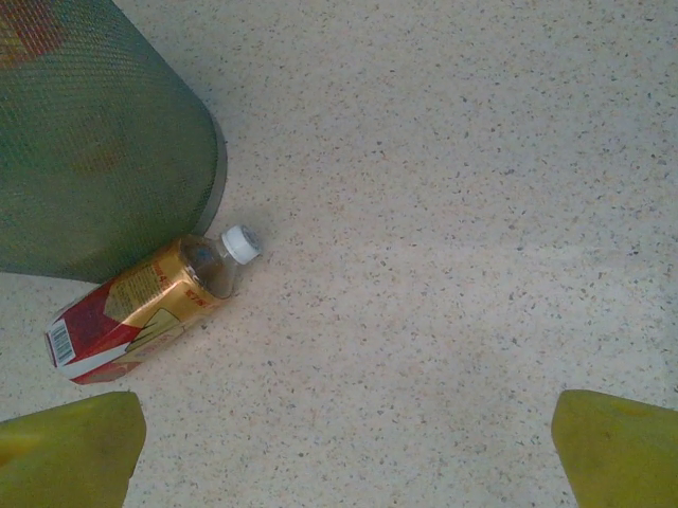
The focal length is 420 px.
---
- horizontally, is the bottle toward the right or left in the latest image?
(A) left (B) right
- (A) left
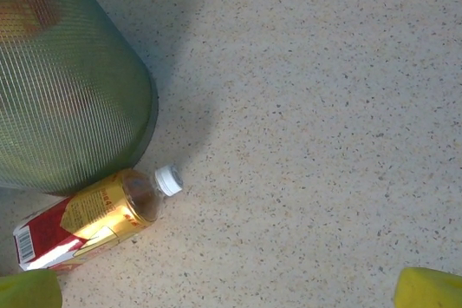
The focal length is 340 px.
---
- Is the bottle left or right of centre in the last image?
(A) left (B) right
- (A) left
